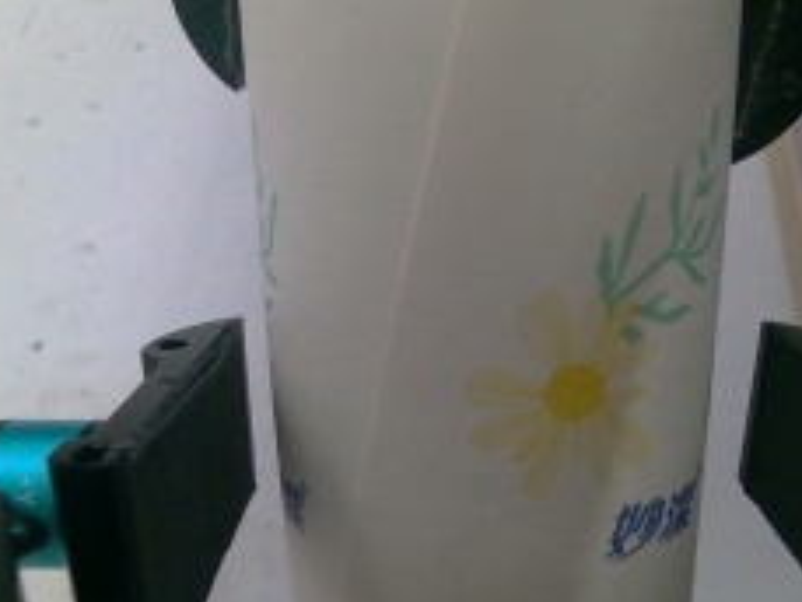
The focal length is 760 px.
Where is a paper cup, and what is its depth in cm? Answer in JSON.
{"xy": [495, 78], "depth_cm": 6.1}
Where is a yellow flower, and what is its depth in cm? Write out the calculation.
Pixel: (562, 421)
Edges: (467, 398), (639, 391)
Apparent size = sqrt((639 - 467)^2 + (398 - 391)^2) = 172 px
Real size ≈ 1.6 cm
Distance = focal length * real size / apparent size = 760 * 1.6 / 172 = 7.1 cm
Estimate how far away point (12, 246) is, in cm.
21.7
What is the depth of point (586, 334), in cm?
6.7
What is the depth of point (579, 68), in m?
0.061
